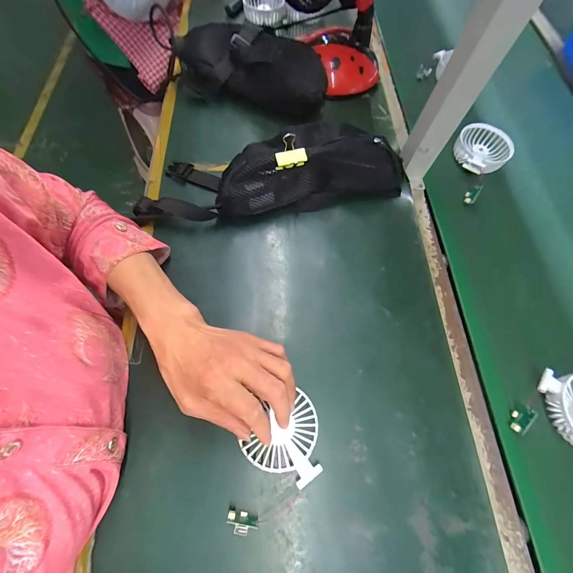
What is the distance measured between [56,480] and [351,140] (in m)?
0.48

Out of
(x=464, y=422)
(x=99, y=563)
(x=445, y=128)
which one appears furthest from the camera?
(x=445, y=128)

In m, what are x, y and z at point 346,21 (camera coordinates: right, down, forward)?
(0.112, -0.491, 0.536)

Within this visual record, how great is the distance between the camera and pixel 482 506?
0.978 ft

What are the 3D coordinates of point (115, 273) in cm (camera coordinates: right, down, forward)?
(-18.0, -1.3, 30.4)

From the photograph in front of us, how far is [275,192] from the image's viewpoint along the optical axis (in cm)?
40.6

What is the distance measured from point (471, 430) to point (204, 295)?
357 mm

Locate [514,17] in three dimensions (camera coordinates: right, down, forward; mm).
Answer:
(219, -257, 277)

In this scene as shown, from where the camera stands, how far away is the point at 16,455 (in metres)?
0.21

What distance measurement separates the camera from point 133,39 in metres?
0.69

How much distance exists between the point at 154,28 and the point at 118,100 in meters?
0.47

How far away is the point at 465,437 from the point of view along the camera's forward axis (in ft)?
1.06

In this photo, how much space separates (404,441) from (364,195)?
33.1cm

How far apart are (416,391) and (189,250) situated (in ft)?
1.15

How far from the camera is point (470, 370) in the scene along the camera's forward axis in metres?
0.36

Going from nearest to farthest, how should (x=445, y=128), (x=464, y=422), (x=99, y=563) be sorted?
(x=99, y=563) → (x=464, y=422) → (x=445, y=128)

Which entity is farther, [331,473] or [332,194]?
[332,194]

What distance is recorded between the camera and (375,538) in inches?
11.31

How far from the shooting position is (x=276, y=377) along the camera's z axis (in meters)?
0.27

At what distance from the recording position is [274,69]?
18.24 inches

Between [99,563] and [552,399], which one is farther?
[552,399]

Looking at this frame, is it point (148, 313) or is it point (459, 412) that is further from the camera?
point (459, 412)

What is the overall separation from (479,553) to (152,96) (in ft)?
3.51
